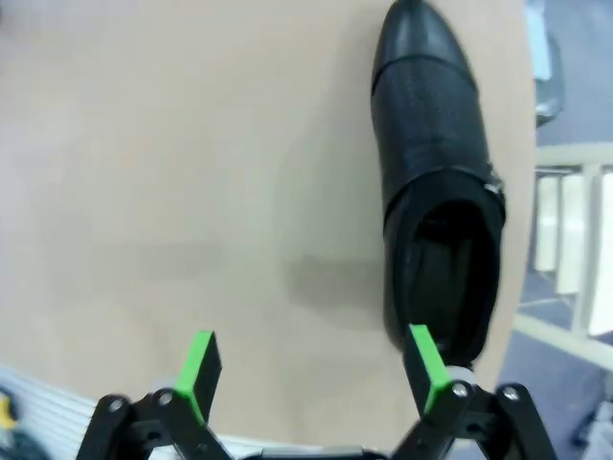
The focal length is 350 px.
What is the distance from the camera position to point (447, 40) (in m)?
0.21

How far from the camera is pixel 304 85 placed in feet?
0.84

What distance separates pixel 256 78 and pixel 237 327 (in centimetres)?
20.7

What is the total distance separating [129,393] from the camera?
30.8 cm

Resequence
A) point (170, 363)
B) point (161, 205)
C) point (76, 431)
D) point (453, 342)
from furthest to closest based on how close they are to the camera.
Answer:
point (76, 431), point (170, 363), point (161, 205), point (453, 342)

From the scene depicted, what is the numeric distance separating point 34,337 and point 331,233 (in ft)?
1.20

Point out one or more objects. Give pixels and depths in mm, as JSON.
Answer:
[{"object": "loose black leather slip-on shoe", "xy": [436, 163], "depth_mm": 173}]

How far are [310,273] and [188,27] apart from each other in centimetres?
23.8

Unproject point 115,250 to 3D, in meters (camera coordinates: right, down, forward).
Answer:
(-0.174, 0.013, 0.286)

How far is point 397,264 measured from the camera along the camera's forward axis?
0.19 metres

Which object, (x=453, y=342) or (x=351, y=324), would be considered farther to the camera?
(x=351, y=324)

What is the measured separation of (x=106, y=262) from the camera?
11.35 inches

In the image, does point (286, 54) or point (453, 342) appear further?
point (286, 54)

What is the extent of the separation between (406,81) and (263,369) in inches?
10.07

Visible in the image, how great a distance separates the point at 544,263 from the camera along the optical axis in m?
0.90

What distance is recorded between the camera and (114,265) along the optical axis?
28.8 centimetres

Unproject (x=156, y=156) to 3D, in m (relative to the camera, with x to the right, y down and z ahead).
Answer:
(-0.126, -0.067, 0.272)

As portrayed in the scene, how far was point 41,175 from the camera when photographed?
0.28m
